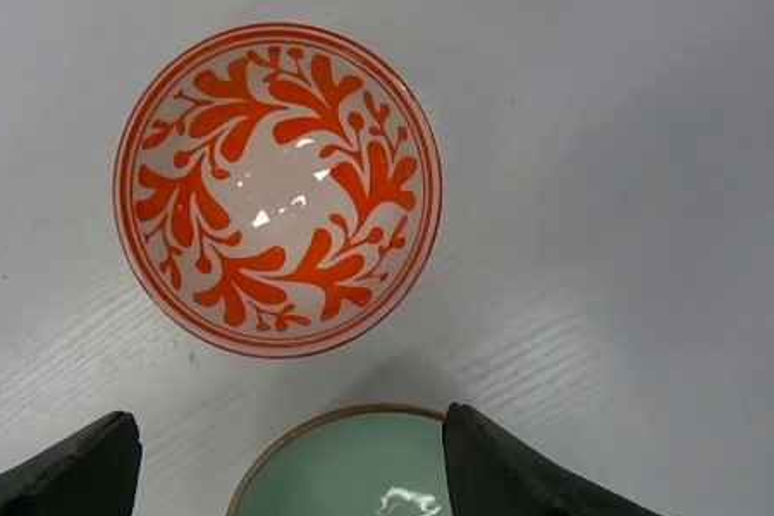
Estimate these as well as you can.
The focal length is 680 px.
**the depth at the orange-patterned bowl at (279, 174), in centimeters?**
~27.5 centimeters.

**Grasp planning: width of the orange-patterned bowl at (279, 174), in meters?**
~0.113 meters.

